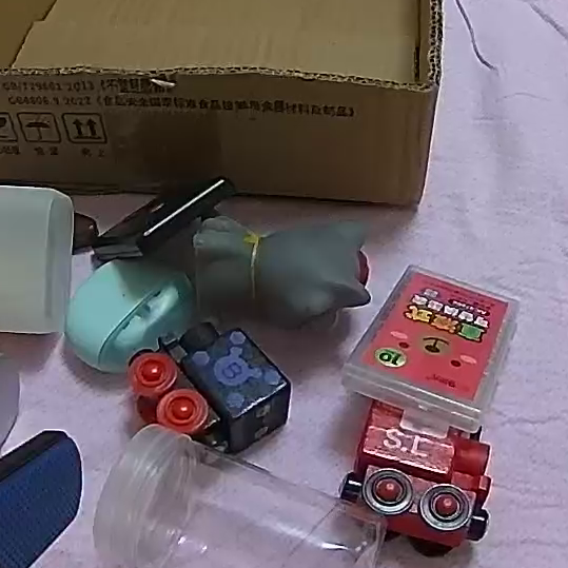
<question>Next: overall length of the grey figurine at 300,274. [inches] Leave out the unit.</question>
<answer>2.7</answer>
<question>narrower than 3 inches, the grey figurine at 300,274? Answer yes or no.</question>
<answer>yes</answer>
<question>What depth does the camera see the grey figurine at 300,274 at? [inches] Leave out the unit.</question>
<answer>12.1</answer>
